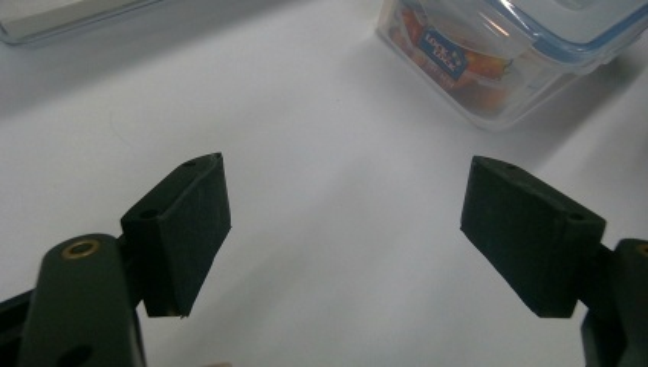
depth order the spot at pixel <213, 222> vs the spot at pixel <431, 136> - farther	the spot at pixel <431, 136>
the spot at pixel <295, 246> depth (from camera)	5.9 in
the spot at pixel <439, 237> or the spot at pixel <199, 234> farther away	the spot at pixel <439, 237>
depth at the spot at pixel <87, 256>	2.6 in
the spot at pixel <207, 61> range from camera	7.7 in
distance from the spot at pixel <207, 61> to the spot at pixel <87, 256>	6.2 in
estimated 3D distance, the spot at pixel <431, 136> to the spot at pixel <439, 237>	2.5 in
